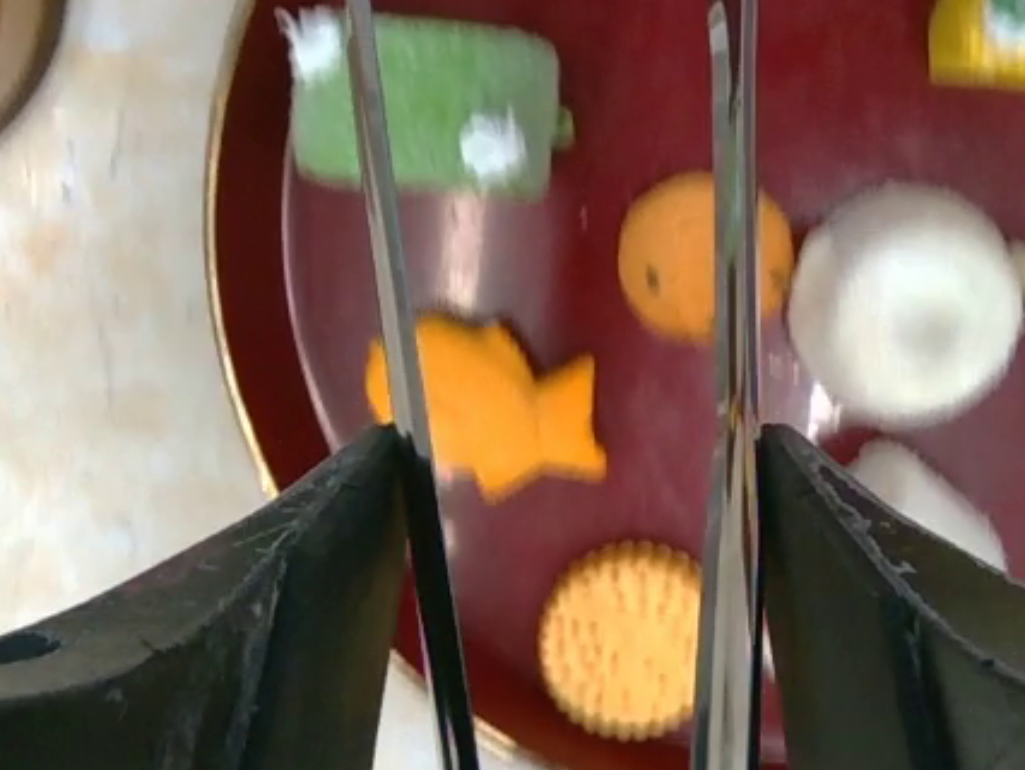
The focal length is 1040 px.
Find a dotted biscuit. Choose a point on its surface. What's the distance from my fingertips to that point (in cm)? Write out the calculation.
Where the fingertips would meet: pixel (581, 440), depth ≈ 14.9 cm
Dotted biscuit: pixel (619, 626), depth ≈ 26.7 cm
Ahead = object depth - fingertip depth = 26.7 - 14.9 = 11.8 cm
Right of the fingertips ≈ 0.6 cm
Down from the fingertips ≈ 6.4 cm
Distance = √(ahead² + right² + down²) = √(11.8² + 0.6² + 6.4²) = 13.4 cm
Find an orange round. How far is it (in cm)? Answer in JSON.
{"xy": [670, 222], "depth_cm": 25.8}
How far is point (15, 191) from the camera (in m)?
0.27
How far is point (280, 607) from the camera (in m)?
0.09
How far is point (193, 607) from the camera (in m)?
0.08
